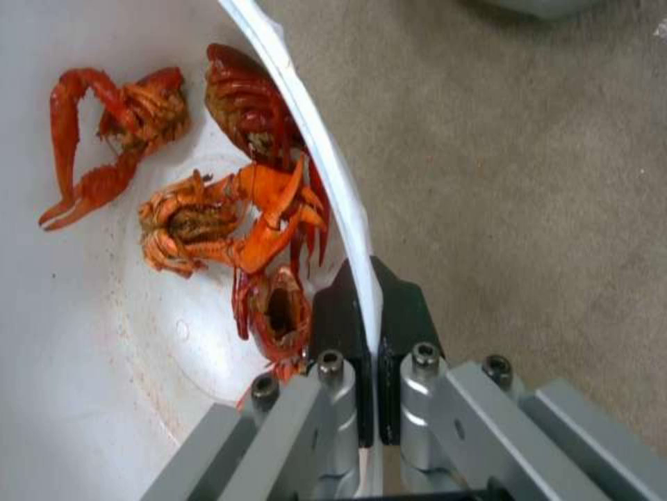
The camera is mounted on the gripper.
From where the picture was taken, the spot at [216, 367] is about 8.1 inches away.
In this image, the depth of the spot at [173, 315] is roughly 8.3 inches.
Of the spot at [508, 282] and the spot at [71, 344], the more remote from the camera is the spot at [508, 282].
The estimated distance from the spot at [173, 315] to the spot at [523, 329] is 25.2 inches.
Comparing how far the spot at [302, 65] and the spot at [523, 329] are from the camera, the nearer is the spot at [523, 329].
Straight-line distance, the spot at [216, 367] to the spot at [571, 249]: 25.1 inches.
